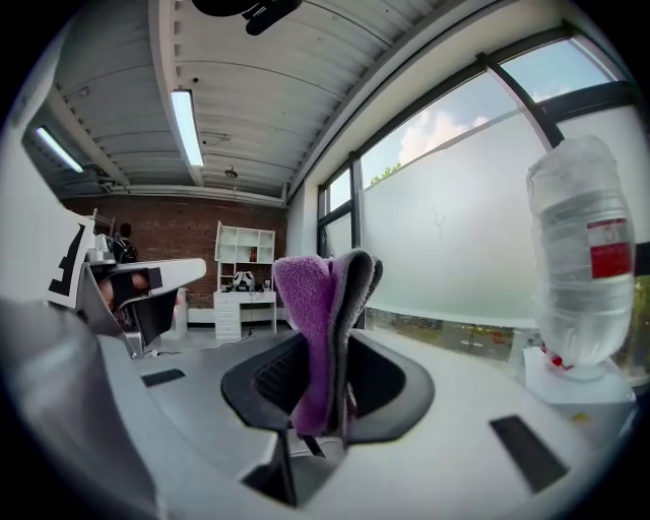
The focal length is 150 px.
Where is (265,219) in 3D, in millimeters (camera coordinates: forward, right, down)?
(3073, -1357, -793)

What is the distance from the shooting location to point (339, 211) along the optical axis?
1.952m

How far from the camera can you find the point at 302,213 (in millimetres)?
2403

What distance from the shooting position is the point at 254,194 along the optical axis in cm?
263.2

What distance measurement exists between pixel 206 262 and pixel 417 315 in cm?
329.2

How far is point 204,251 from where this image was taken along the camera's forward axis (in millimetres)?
2412

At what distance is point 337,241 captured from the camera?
2122mm

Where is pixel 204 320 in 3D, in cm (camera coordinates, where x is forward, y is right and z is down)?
(222.8, -228.3, 116.3)

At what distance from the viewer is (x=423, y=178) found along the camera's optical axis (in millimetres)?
989

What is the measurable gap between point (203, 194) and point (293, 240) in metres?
1.932

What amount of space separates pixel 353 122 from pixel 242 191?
2.825 metres

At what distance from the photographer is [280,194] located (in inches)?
128.83

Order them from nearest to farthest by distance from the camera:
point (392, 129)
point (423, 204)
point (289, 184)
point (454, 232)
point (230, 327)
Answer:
1. point (454, 232)
2. point (423, 204)
3. point (392, 129)
4. point (230, 327)
5. point (289, 184)

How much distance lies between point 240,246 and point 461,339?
3218mm

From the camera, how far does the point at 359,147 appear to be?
1605 mm

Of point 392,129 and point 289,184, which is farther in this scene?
point 289,184

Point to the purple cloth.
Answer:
(323, 336)

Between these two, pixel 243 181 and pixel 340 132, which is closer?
pixel 340 132
